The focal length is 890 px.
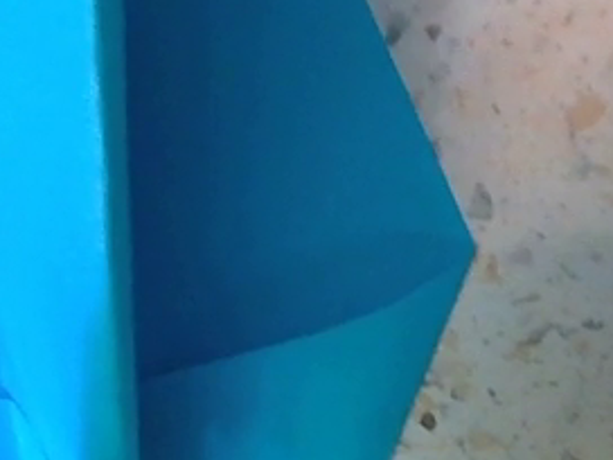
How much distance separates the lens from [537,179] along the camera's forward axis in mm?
94

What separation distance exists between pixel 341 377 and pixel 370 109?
29mm

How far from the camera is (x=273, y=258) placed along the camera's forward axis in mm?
97

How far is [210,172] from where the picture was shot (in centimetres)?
9.6

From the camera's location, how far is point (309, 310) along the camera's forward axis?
0.097 m

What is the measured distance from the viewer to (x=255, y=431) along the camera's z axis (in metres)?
0.099

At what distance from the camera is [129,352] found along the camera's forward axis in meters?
0.093

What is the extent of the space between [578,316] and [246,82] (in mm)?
42

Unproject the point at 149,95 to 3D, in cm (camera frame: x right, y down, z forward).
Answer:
(-1.7, -1.4, 9.5)

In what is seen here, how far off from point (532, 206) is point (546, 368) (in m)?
0.017

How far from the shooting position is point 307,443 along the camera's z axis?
3.94 inches

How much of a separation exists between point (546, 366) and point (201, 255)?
3.8 centimetres

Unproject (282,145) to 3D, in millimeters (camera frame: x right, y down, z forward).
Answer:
(-3, -9, 96)

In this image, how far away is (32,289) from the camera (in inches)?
3.80

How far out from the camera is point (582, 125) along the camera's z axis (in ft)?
0.298

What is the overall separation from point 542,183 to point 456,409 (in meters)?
0.027

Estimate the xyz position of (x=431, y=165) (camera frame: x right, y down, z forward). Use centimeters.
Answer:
(1.3, -0.7, 9.7)
